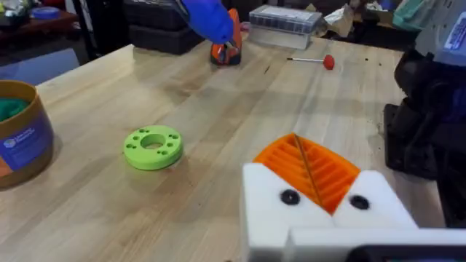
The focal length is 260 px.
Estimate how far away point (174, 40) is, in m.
0.707
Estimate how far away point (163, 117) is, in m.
0.496
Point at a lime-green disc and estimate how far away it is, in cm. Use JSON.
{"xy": [146, 159], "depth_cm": 37.8}
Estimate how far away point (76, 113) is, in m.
0.494
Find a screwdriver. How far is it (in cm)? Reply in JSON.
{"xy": [329, 61], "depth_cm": 70.3}
